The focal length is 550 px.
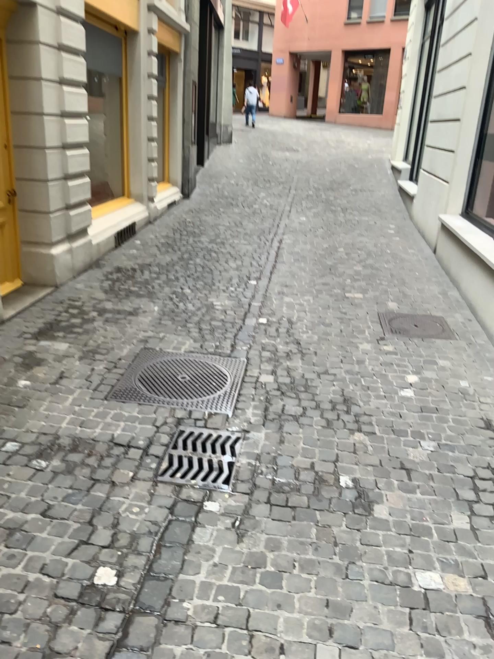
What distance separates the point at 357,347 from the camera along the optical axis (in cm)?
437

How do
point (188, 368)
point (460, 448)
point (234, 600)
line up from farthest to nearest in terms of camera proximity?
point (188, 368) > point (460, 448) > point (234, 600)

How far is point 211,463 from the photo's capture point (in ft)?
9.48

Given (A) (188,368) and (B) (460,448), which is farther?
(A) (188,368)

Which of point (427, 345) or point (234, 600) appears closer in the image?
point (234, 600)

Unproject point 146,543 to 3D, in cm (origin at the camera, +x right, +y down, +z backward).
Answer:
(-41, 92, -229)

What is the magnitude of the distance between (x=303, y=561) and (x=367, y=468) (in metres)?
0.79

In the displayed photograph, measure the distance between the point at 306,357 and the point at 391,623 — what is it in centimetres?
236

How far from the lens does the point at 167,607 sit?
197 cm

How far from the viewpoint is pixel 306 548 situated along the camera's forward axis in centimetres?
231

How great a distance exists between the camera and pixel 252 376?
3.88 meters

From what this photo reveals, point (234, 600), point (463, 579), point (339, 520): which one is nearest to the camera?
point (234, 600)

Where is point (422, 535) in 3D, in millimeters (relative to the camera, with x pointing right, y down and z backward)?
(777, 941, -2424)

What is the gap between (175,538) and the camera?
2.34m

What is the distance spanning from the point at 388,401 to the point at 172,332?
1.84 meters

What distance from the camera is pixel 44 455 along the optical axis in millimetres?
2840

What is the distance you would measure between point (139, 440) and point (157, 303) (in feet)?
6.67

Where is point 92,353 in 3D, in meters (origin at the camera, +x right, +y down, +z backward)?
(-1.14, 0.23, -4.07)

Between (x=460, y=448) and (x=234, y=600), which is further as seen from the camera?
(x=460, y=448)

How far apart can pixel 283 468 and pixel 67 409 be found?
1371mm

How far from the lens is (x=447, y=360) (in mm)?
4242

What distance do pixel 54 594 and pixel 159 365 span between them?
6.77ft

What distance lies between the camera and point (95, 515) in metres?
2.44
